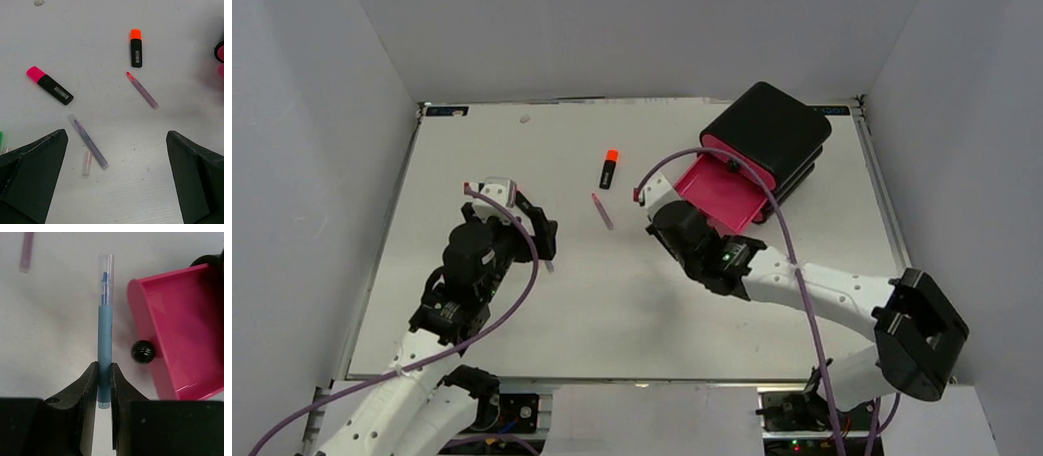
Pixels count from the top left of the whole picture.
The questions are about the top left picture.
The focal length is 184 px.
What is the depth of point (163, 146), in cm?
35.7
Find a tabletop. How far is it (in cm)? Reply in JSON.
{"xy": [94, 28], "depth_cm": 45.0}
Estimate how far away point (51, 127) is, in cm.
33.8
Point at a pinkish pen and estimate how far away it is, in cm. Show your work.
Pixel: (142, 90)
Endpoints: (126, 72), (157, 108)
Span in pixels = √((157 − 126)² + (108 − 72)²) = 48 px
Physical span ≈ 10.5 cm
Depth = focal length × physical span ÷ span in pixels = 184 × 10.5 ÷ 48 = 40.2 cm
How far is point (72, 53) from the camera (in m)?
0.411
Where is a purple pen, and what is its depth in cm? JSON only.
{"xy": [93, 146], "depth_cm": 33.2}
